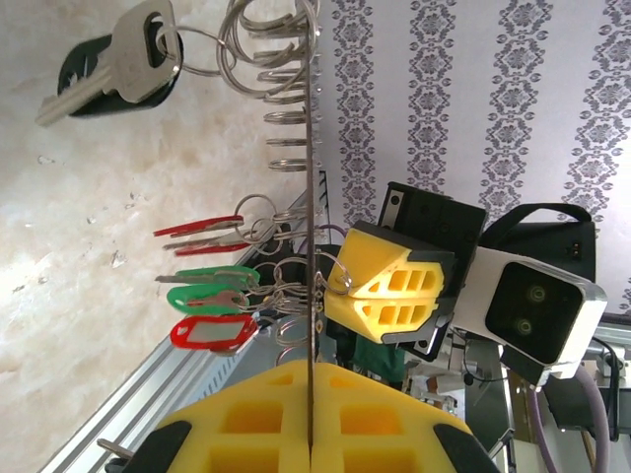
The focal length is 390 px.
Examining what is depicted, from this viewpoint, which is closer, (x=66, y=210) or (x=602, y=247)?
(x=66, y=210)

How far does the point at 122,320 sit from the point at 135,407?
8.8 centimetres

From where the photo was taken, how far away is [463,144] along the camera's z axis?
694mm

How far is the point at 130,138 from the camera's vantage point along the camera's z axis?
325mm

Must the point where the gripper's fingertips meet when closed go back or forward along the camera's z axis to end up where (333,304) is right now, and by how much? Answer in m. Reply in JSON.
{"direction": "forward", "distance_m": 0.090}

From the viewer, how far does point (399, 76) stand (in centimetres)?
67.7

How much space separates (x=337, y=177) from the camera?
2.641ft

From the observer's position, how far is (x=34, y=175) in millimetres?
252

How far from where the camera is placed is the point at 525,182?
2.256ft

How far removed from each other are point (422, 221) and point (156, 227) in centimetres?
24.7

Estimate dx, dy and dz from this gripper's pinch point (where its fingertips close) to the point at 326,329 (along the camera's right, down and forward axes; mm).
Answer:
(40, 173, 800)

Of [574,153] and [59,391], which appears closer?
[59,391]

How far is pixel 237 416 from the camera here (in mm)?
72

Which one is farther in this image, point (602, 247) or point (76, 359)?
point (602, 247)

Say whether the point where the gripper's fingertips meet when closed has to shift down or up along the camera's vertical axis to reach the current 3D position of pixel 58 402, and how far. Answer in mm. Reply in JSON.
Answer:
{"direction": "down", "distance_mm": 85}

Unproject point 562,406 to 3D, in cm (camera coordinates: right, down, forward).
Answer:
(46.2, 30.4, 69.8)

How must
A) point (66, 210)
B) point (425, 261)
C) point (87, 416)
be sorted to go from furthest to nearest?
point (87, 416) > point (66, 210) > point (425, 261)

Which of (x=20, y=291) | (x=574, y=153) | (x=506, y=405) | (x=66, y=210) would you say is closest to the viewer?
(x=20, y=291)

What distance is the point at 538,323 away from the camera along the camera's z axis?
189mm

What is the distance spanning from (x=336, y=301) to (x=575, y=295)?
109 millimetres

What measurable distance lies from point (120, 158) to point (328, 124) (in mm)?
507

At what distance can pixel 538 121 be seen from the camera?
0.637 m

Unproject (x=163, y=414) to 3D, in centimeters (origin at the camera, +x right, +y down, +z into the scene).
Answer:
(-14.6, 17.6, 38.7)

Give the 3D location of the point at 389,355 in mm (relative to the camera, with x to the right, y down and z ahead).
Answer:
(206, 293, 984)

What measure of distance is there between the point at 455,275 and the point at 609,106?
1.909 feet

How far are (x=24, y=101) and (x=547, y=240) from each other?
352mm

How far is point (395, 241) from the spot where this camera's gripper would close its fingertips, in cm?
11.1
